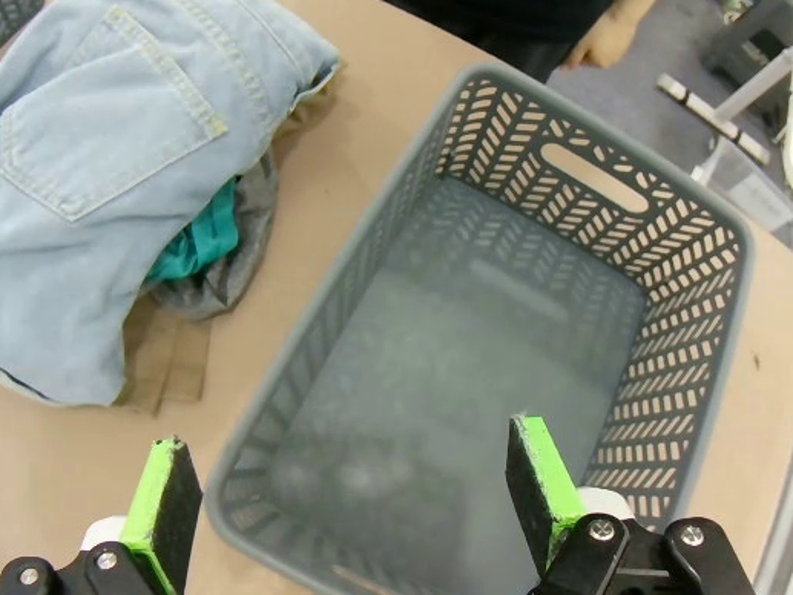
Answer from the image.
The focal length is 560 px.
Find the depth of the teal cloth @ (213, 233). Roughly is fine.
325 millimeters
